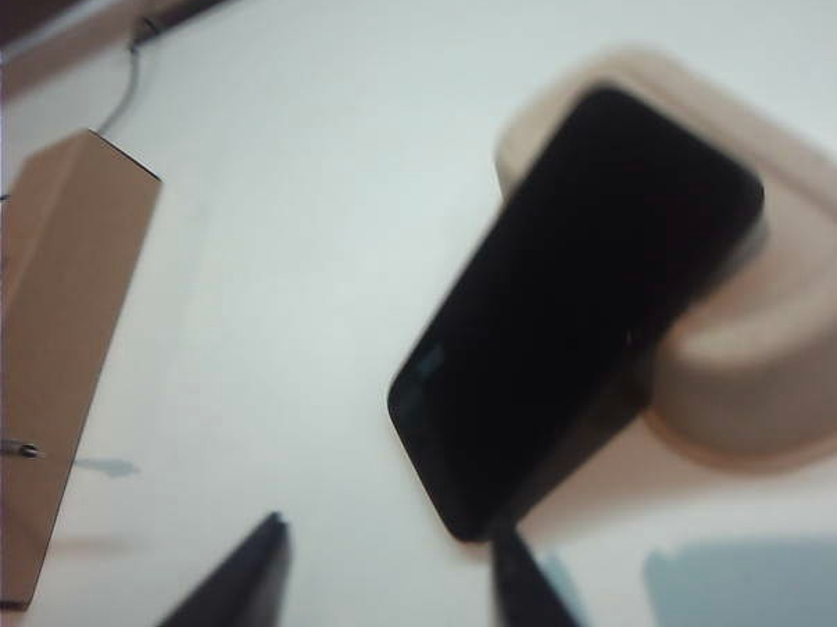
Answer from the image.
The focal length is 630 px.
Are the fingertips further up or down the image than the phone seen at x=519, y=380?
Down.

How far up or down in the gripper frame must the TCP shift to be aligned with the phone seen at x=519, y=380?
Down 6.0 centimeters.

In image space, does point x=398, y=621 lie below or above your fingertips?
Below.

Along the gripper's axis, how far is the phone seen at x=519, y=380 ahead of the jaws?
11.1 centimeters.

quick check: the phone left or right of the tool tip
Right.

